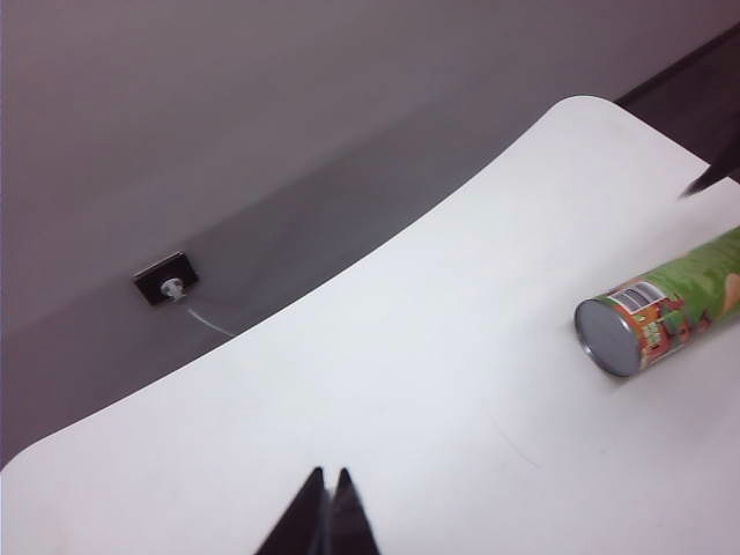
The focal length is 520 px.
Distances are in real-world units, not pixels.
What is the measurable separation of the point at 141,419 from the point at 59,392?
570mm

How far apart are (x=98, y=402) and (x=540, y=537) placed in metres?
0.851

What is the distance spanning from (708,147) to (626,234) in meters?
1.271

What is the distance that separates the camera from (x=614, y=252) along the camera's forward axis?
50.5 centimetres

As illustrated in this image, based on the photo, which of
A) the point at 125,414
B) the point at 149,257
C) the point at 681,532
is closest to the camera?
the point at 681,532

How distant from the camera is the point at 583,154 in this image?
0.575 m

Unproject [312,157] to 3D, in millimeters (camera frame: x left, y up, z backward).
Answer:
(114, 205, -889)

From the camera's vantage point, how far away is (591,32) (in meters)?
1.180

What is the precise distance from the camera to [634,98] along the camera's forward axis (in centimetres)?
159.0

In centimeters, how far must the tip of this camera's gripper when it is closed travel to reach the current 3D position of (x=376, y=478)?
32.2

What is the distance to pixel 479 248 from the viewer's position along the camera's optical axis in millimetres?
510

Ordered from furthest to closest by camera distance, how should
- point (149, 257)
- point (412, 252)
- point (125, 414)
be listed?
point (149, 257) → point (412, 252) → point (125, 414)

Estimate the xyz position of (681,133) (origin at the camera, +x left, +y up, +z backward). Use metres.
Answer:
(-0.888, 0.428, -1.553)

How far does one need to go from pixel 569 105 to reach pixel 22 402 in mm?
915

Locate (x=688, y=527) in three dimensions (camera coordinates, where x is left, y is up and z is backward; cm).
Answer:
(-22.0, -17.8, -37.5)

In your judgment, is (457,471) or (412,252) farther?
(412,252)

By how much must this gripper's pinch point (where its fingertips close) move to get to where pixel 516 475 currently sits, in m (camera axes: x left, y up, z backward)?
(-0.112, -0.110, -0.301)

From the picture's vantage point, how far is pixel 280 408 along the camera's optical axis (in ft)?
1.402

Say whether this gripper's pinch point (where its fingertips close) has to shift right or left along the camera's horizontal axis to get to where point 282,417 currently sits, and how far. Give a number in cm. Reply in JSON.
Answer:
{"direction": "left", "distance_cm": 6.9}

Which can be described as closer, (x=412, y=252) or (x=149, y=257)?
(x=412, y=252)

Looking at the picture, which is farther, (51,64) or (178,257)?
(178,257)

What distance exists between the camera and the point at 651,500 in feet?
1.263

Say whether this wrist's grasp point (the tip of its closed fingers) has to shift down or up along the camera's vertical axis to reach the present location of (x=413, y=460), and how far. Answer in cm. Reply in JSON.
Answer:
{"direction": "down", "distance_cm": 10.2}

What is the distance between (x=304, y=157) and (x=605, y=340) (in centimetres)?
60.4

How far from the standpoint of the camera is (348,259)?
1.147m

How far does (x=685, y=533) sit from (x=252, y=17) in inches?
27.24

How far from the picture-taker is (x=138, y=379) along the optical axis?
38.41 inches
